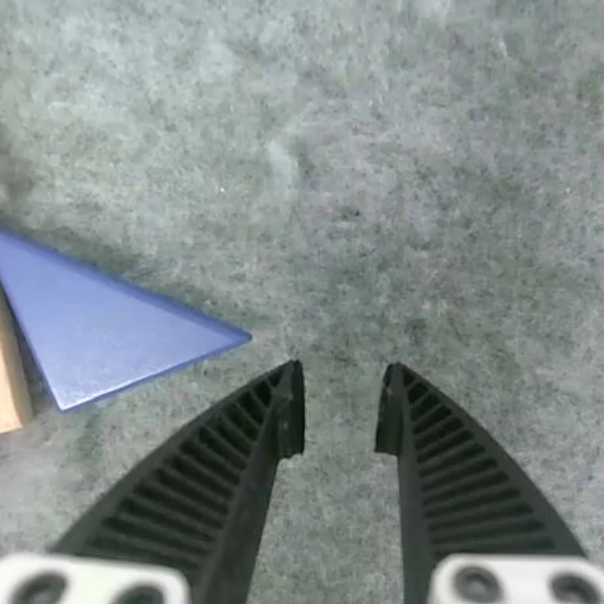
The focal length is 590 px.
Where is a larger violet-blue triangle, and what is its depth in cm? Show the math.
Location: (93, 330)
Opposite edges: (62, 408), (117, 279)
Apparent size = sqrt((117 - 62)^2 + (408 - 279)^2) = 140 px
Physical size ≈ 3.2 cm
Depth = focal length * physical size / apparent size = 590 * 3.2 / 140 = 13.5 cm
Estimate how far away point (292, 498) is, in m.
0.150
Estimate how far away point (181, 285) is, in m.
0.151
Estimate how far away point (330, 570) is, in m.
0.150
